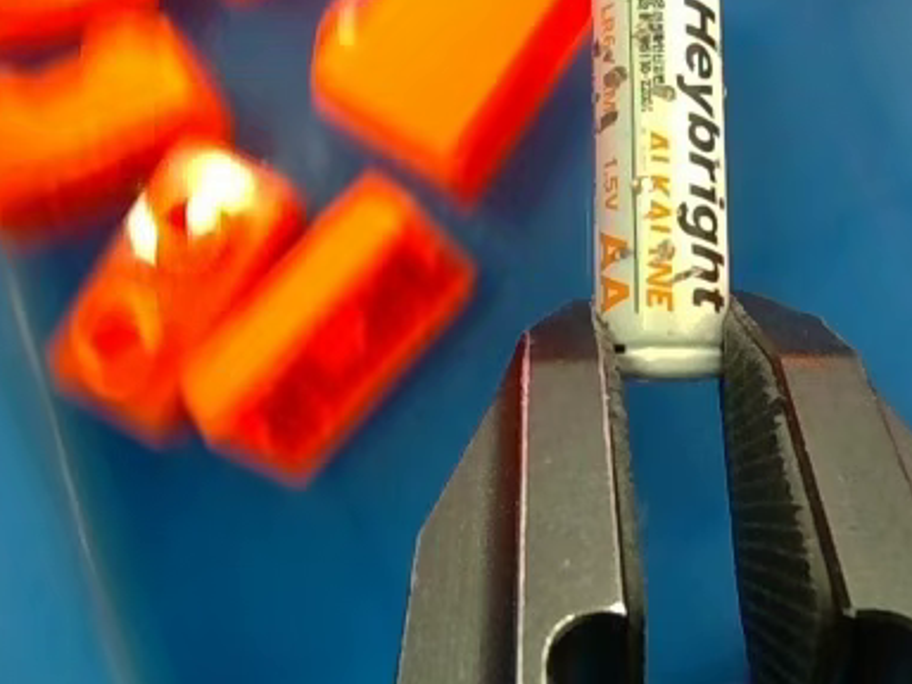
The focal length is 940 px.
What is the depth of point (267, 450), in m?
0.108
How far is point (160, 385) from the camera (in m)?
0.106
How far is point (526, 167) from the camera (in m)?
0.123
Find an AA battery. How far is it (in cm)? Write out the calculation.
Pixel: (656, 143)
Edge pixels: (598, 147), (724, 146)
Size in pixels = sqrt((724 - 598)**2 + (147 - 146)**2) = 126 px
Actual size ~ 1.3 cm
Depth = focal length * actual size / size in pixels = 940 * 1.3 / 126 = 9.7 cm
